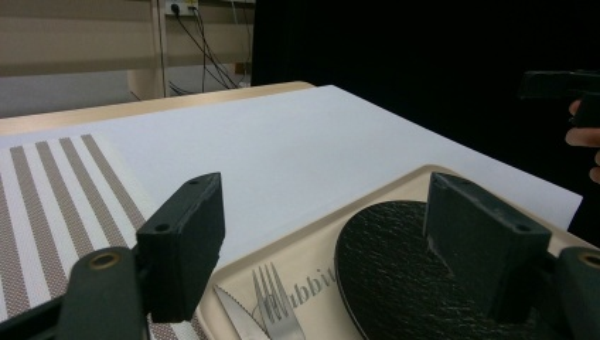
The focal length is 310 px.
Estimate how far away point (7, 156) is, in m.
0.33
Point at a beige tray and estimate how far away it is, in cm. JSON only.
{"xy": [300, 254], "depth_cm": 28.1}
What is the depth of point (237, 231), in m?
0.30
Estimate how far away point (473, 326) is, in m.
0.23
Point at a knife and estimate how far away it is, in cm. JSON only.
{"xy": [242, 318], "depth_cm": 22.0}
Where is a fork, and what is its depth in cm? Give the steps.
Position in the image: (282, 323)
Endpoints: (261, 311), (288, 300)
Size in the image = √((288 − 261)² + (311 − 300)²) = 29 px
Actual size ≈ 2.2 cm
Distance from the camera = focal length × actual size ÷ size in the image = 310 × 2.2 ÷ 29 = 23.5 cm
